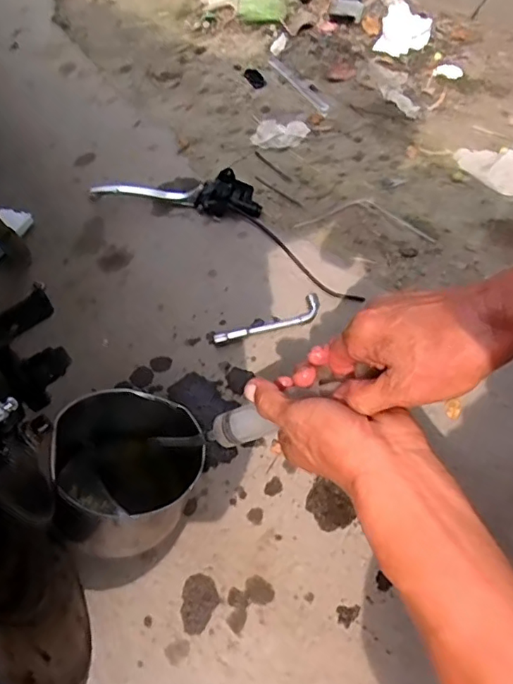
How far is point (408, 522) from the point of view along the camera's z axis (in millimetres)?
319

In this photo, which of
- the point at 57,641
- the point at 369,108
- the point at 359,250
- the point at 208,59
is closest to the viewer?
the point at 57,641

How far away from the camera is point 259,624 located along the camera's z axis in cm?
50.3

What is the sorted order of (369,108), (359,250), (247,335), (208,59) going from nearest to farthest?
1. (247,335)
2. (359,250)
3. (369,108)
4. (208,59)

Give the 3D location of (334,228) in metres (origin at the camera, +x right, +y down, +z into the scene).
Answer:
(0.106, -0.155, 0.730)

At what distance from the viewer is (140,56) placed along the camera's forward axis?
913 mm

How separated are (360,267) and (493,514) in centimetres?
32.8

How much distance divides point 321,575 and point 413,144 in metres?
0.600

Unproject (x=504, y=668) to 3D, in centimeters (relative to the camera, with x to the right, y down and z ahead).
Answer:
(12.3, 16.3, 26.7)

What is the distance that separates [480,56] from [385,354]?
74.4 centimetres

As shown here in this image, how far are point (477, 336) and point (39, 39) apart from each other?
95.5cm

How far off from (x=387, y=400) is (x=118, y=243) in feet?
1.622

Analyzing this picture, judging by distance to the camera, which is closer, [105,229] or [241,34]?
[105,229]

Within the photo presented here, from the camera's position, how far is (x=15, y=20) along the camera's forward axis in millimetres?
967

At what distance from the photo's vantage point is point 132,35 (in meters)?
0.943

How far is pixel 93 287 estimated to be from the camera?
68.1 centimetres

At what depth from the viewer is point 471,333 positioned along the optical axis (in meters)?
0.314

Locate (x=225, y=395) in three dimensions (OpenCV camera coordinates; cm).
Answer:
(-3.6, 6.2, 61.3)

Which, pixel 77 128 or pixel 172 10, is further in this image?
pixel 172 10

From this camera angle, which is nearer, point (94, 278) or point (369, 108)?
point (94, 278)

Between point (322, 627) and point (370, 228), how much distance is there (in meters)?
0.488

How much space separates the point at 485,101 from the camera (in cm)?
81.9

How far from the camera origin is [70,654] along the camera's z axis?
0.332m
